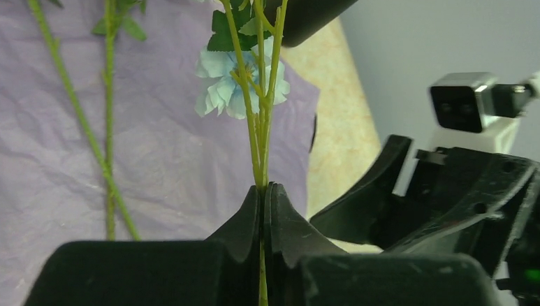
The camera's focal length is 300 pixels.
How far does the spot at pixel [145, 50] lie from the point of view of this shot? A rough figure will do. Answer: 33 cm.
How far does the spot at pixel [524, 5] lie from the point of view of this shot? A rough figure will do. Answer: 57 cm.
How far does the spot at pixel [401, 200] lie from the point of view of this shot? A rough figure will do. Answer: 25 cm.
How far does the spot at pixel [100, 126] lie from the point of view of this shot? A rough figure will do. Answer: 28 cm.
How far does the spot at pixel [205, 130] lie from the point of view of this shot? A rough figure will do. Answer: 35 cm.
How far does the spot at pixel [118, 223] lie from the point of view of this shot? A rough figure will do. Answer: 27 cm.
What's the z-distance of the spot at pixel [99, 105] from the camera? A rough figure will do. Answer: 28 cm.
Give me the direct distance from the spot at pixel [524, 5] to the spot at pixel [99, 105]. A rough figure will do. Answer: 75 cm.
